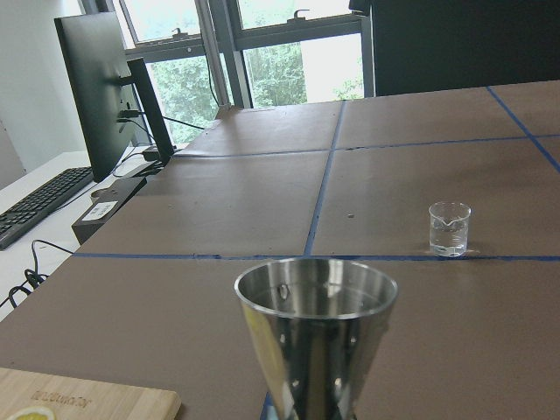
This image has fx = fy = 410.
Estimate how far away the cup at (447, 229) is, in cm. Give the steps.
True size: about 4.5 cm
Opposite edges: (430, 229), (467, 229)
Size in the image = 467 - 430 = 37 px
Depth = focal length * true size / size in the image = 410 * 4.5 / 37 = 49.9 cm
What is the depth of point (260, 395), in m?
0.395
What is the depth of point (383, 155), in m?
0.844
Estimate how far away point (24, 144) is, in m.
2.025
